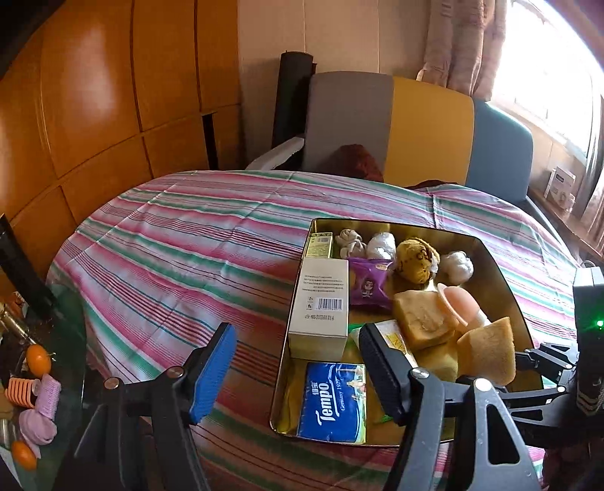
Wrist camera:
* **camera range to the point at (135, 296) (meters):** 0.281
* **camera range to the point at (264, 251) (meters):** 0.348
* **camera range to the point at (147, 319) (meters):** 0.252
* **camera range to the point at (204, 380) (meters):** 0.074
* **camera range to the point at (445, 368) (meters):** 0.191
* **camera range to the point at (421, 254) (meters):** 0.246
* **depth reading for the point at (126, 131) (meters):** 0.564
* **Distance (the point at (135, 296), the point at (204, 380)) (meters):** 0.290
